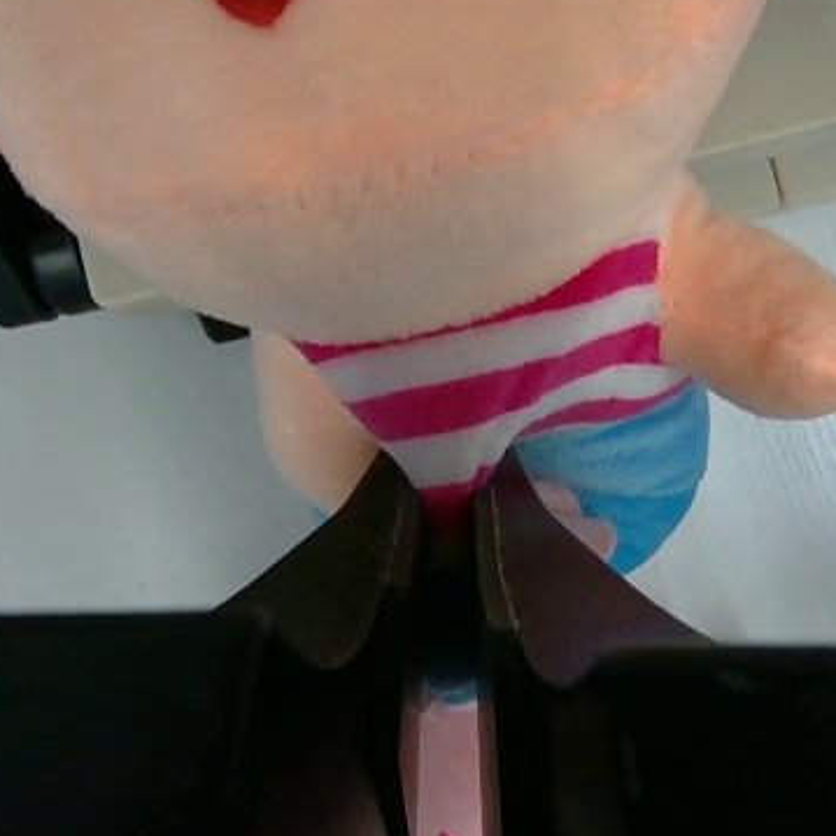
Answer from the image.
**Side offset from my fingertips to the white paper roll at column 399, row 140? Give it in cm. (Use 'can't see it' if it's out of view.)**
can't see it

**Where in the image can you see the held doll? (Use 'can't see it' if it's out of view.)**
column 383, row 36

